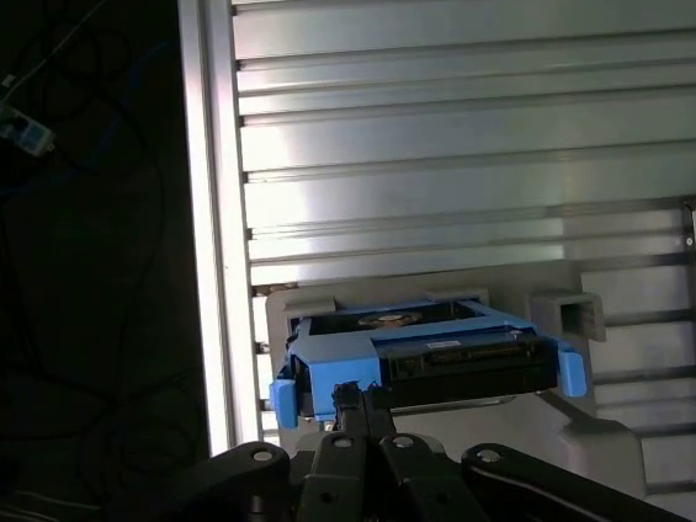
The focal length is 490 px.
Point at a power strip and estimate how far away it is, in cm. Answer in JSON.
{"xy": [8, 122], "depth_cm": 113.8}
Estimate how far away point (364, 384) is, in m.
0.18
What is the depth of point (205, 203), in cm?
33.8
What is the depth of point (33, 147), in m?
1.14
